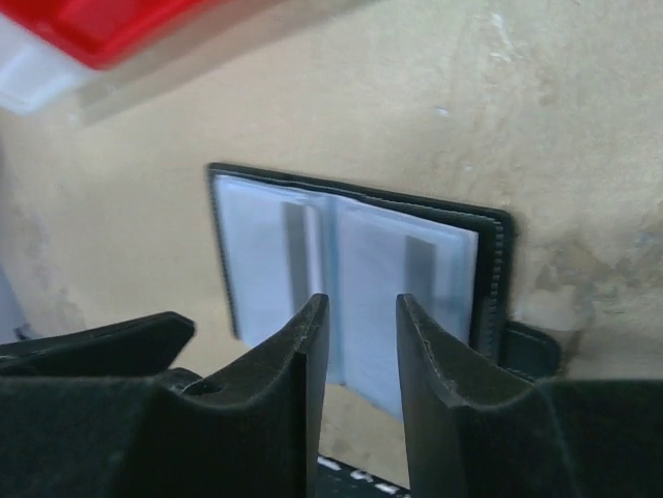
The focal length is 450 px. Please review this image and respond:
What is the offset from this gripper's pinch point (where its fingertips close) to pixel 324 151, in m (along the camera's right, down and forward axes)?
(-0.013, -0.057, 0.036)

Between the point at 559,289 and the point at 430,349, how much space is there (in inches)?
2.70

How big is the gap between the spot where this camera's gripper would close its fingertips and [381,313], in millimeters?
37

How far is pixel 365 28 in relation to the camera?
15.4 cm

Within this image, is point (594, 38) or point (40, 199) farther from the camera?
point (40, 199)

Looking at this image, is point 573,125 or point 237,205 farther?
point 237,205

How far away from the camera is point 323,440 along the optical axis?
0.258m

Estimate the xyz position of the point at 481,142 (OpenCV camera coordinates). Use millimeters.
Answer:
(47, -34, 139)

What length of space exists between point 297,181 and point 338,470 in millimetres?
168

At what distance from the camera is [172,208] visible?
0.930 ft

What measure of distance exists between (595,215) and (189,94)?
196 mm

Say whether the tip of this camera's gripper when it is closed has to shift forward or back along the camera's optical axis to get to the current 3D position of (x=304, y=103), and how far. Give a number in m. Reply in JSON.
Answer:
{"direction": "forward", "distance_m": 0.035}

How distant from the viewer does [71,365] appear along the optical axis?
0.546 feet

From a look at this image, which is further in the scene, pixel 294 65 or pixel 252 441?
pixel 294 65

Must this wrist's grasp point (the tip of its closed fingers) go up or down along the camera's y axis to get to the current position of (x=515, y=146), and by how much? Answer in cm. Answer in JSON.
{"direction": "up", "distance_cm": 4.9}

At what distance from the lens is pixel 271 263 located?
0.712ft

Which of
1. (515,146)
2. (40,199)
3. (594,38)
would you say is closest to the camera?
(594,38)

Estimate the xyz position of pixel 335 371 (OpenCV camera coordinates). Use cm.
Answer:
(0.2, 5.9, 21.6)

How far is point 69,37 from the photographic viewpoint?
0.201 metres

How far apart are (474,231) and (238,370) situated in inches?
3.65

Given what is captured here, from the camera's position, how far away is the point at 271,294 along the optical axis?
0.226 m

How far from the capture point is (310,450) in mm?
98

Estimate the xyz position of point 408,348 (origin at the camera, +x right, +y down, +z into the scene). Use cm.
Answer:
(1.9, 2.4, 10.7)

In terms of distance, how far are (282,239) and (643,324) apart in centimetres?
14.3

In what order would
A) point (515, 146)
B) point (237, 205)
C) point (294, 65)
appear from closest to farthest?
point (515, 146), point (294, 65), point (237, 205)

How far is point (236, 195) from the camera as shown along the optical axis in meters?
0.219

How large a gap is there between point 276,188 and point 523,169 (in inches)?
4.23
